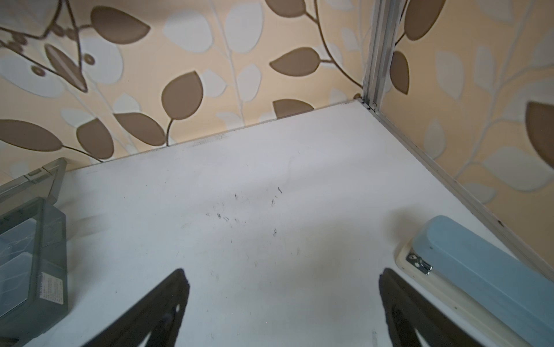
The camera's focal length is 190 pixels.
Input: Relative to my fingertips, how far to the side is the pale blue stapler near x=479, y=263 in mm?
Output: Right: 154 millimeters
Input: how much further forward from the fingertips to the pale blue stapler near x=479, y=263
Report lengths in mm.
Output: Around 44 millimeters
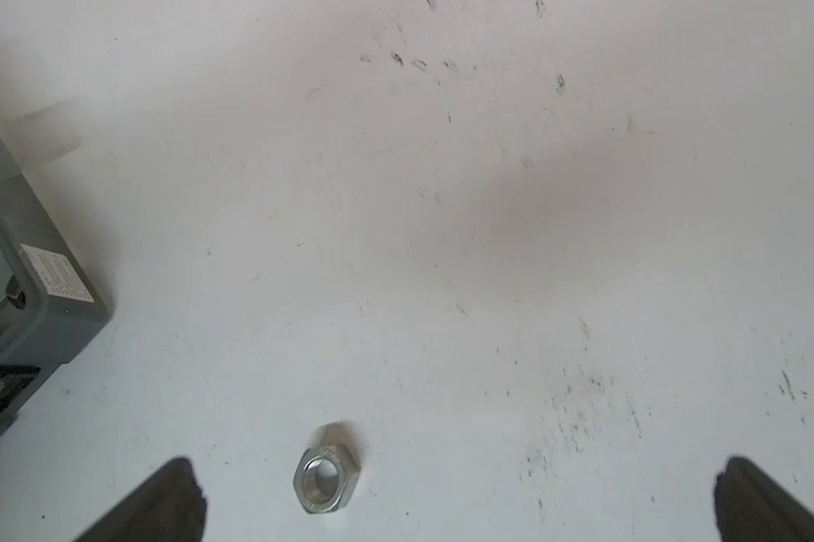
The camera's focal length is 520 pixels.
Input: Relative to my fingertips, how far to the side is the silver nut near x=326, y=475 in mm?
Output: Left: 58 millimeters
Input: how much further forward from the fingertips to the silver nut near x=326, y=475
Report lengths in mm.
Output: Around 93 millimeters
